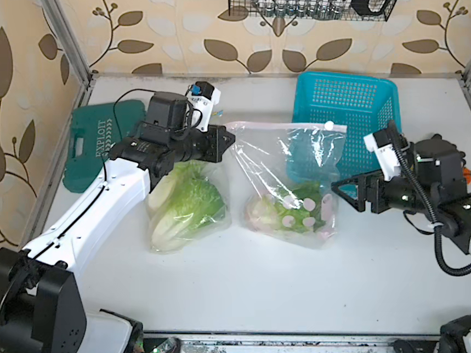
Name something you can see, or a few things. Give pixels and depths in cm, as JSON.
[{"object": "clear blue-zip zipper bag", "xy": [201, 216], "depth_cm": 85.0}]
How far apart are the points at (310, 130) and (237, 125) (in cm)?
15.7
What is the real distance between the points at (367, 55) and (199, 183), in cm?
65.1
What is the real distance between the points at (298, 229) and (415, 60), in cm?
68.9
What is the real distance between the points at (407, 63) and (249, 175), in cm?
69.5
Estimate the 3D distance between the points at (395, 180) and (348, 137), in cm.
11.0
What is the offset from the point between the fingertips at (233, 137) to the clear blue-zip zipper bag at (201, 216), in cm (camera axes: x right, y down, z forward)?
-6.9, 16.8, 2.2
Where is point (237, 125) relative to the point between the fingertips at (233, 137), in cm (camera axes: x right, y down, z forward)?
0.7, -2.5, 0.1
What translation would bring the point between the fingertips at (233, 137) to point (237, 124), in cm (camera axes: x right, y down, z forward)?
0.8, -2.8, -0.1
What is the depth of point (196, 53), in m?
1.208
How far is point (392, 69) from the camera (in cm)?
125.4
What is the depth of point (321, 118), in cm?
112.8
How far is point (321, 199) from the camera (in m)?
0.777
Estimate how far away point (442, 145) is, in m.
0.643
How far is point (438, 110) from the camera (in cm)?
114.5
